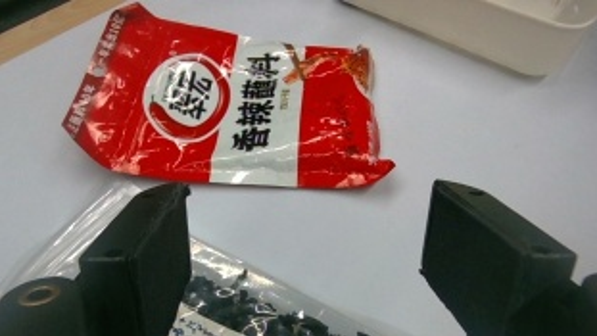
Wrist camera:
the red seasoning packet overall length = 21 cm
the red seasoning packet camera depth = 31 cm
